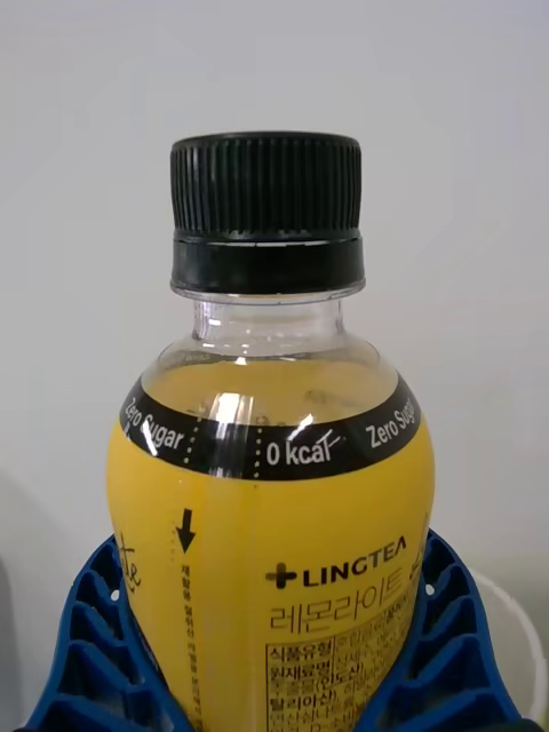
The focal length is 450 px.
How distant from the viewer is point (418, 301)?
12.77 inches

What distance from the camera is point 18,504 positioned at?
0.64 m

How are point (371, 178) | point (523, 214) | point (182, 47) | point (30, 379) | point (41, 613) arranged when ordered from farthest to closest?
point (41, 613)
point (30, 379)
point (182, 47)
point (371, 178)
point (523, 214)

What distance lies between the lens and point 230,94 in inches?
13.45

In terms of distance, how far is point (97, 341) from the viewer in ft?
1.57

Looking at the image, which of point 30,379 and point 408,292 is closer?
point 408,292

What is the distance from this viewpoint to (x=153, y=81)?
0.36 meters

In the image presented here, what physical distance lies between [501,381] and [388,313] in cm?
9.2

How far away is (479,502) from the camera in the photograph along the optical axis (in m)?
0.34

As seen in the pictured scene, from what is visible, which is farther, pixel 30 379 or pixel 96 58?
pixel 30 379

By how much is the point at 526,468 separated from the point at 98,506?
483 millimetres

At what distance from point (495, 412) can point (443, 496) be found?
8.2 centimetres

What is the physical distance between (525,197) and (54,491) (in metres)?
0.62

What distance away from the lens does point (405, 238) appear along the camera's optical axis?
0.32 metres

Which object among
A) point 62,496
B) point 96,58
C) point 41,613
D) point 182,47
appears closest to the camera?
point 182,47

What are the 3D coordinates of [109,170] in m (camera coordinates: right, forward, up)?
(-0.149, 0.407, 0.179)

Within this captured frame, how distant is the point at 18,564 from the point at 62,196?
575 millimetres

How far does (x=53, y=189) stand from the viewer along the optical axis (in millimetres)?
436

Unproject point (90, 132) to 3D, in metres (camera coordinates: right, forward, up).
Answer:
(-0.164, 0.401, 0.212)

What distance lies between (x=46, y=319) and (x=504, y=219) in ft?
1.50

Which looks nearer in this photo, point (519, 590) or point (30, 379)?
point (519, 590)

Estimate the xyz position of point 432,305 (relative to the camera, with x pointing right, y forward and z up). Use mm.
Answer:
(114, 320, 44)

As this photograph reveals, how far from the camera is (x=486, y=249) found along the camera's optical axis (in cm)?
29.5
